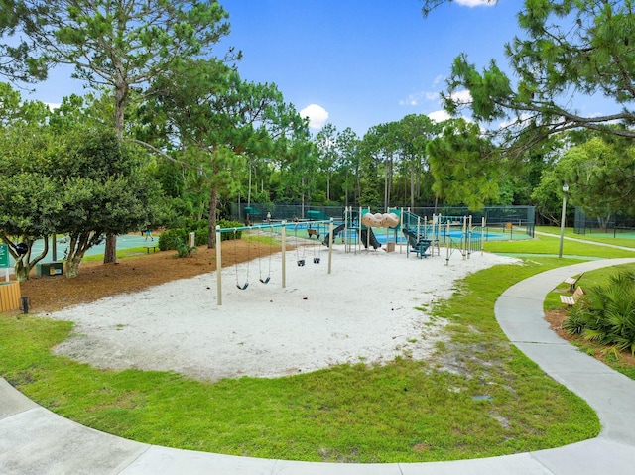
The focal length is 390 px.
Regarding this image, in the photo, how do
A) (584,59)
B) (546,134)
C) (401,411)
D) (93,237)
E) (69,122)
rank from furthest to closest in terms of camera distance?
(69,122) → (93,237) → (546,134) → (584,59) → (401,411)

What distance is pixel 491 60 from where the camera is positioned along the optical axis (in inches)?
306

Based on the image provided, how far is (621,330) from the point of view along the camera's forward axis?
647 centimetres

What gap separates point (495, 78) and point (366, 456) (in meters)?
6.77

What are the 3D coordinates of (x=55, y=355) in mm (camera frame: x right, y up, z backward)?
(-4086, -1838, -6066)

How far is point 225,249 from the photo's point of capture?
20.3 m

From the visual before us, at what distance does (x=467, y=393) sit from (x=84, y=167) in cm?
1106

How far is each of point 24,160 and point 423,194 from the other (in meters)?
54.1

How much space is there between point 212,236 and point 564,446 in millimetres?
18206

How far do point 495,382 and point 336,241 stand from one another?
20681 mm

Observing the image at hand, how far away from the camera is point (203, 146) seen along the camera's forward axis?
1670 centimetres

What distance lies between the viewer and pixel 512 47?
771 centimetres

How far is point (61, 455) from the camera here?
11.4ft

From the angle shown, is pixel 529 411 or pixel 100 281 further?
pixel 100 281

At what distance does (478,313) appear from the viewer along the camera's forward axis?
882cm

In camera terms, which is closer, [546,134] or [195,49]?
[546,134]

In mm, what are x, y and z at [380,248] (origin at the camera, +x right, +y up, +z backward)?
(3530, -611, -21828)

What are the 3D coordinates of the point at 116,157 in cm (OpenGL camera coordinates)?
(-590, 236, -1145)

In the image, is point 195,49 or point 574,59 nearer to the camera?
point 574,59

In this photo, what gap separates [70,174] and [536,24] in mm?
11407

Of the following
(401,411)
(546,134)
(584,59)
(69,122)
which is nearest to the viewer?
(401,411)

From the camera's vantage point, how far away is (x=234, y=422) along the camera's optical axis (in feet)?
13.3

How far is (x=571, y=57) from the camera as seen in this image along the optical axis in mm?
6754
